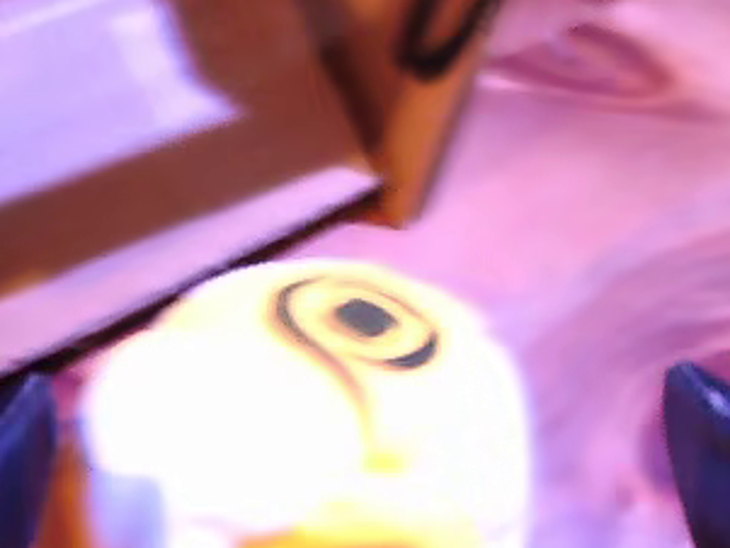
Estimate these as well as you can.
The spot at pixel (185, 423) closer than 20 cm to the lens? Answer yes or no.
Yes
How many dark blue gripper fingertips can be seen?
Two
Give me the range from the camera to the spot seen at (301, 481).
Estimated at 12.2 cm.
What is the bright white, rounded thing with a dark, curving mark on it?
Unclear; a rounded white object
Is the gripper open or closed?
Open
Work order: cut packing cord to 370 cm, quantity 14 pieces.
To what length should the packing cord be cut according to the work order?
The packing cord should be cut to 370 cm.
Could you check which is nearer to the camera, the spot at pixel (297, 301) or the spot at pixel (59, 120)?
Going with the spot at pixel (297, 301).
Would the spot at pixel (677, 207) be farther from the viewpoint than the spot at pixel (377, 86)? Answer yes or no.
Yes
